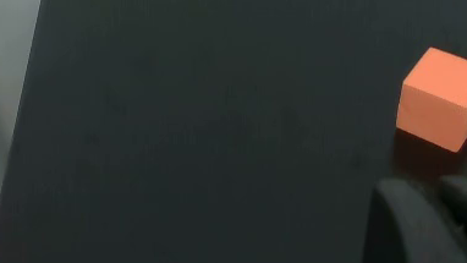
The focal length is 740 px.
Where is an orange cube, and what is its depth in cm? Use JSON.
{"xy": [445, 88], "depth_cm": 43.3}
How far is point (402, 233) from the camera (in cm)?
9.6
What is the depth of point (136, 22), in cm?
57.4
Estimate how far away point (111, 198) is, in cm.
44.3
